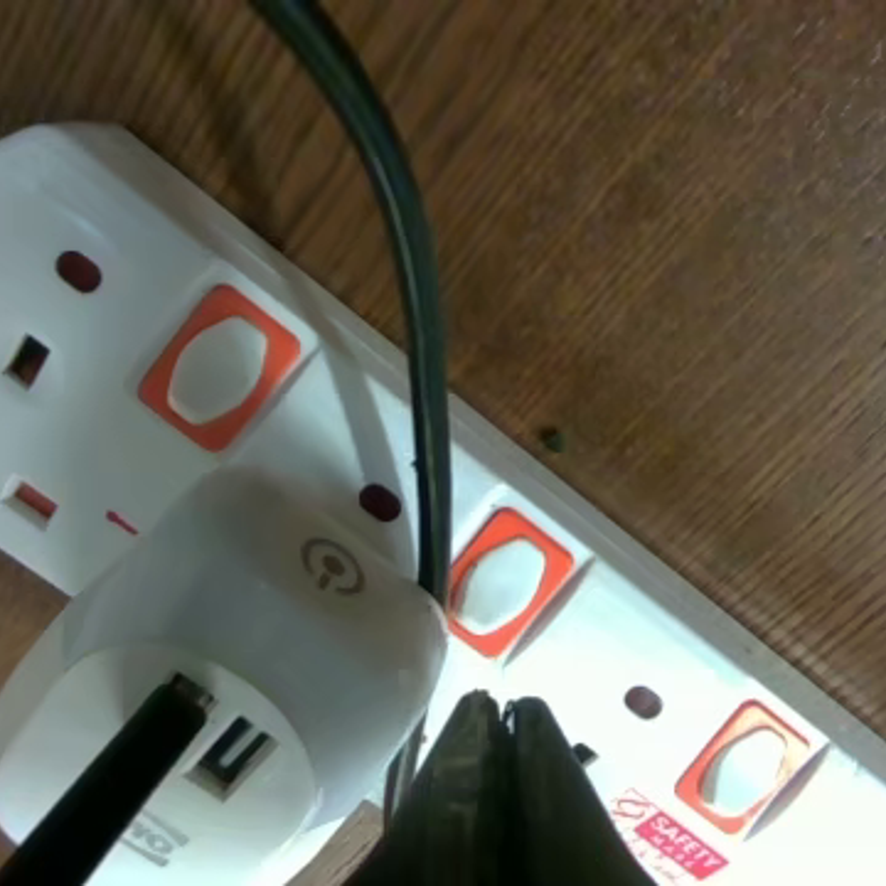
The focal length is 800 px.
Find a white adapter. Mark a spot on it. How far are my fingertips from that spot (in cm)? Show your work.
Where the fingertips would meet: pixel (508, 734), depth ≈ 9.5 cm
White adapter: pixel (252, 604), depth ≈ 9.6 cm
Ahead = object depth − fingertip depth = 9.6 − 9.5 = 0.1 cm
Right of the fingertips ≈ -3.1 cm
Down from the fingertips ≈ -1.5 cm
Total distance = √(ahead² + right² + down²) = √(0.1² + (-3.1)² + (-1.5)²) = 3.4 cm
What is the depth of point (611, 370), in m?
0.138
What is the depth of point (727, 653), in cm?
13.6
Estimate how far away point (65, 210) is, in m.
0.112
